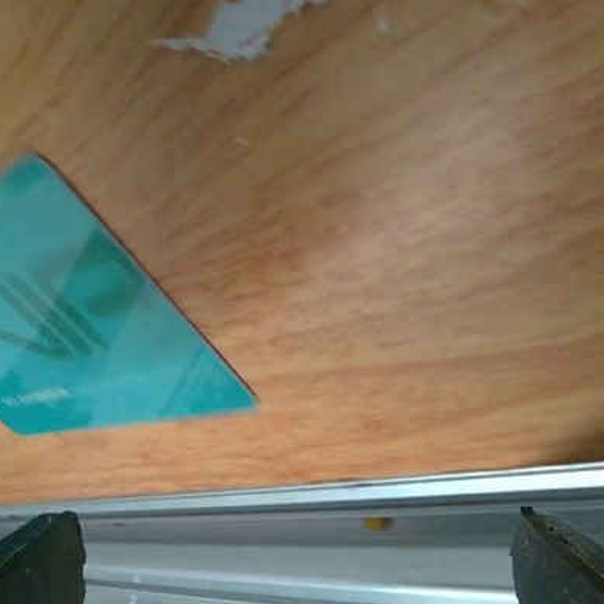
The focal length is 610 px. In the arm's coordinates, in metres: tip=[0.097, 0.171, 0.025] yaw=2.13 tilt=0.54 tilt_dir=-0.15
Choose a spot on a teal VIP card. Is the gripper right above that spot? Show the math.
Teal VIP card: pixel (17, 295)
Going straight down, the gripper lands at: (337, 446)
Offset right in the picture ≈ -0.061 m
Offset up in the picture ≈ 0.017 m
Picture right, in the arm's axes = (cos(yaw), sin(yaw)) = (cos(2.13), sin(2.13)) = (-0.531, 0.848)
Picture up, in the arm's axes = (-sin(yaw), cos(yaw)) = (-0.848, -0.531)
Move = offset right × picture right + offset up × picture up = -0.061 × (-0.531, 0.848) + 0.017 × (-0.848, -0.531) = (0.018, -0.061) m
Target = tip + move = (0.097, 0.171) + (0.018, -0.061) = (0.115, 0.110) m
Length of the move = √(0.018² + (-0.061)²) = 0.064 m
Lined up (within 0.02 m)? 0.064 ≥ 0.02, so no
